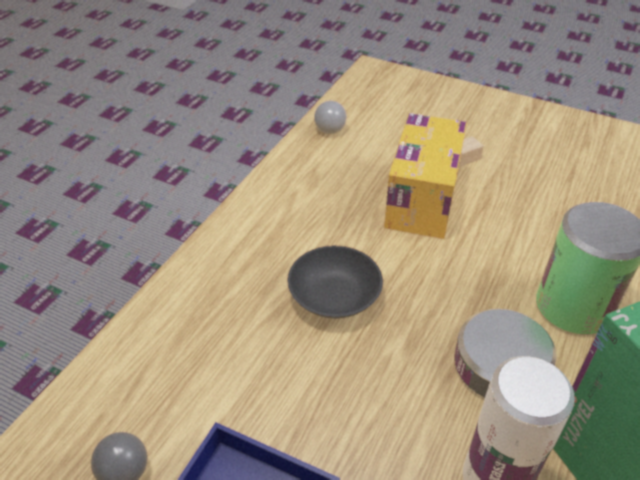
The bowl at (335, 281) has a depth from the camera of 67.0 centimeters.
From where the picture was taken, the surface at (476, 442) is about 47.5 centimeters away.
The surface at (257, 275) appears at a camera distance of 68.1 centimeters.
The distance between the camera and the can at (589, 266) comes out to 56.3 centimeters.
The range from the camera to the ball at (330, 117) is 83.1 centimeters.
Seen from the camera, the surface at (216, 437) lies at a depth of 53.1 centimeters.
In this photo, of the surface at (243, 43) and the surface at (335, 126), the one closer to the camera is the surface at (335, 126).
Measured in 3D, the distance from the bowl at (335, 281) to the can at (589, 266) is 24.1 centimeters.
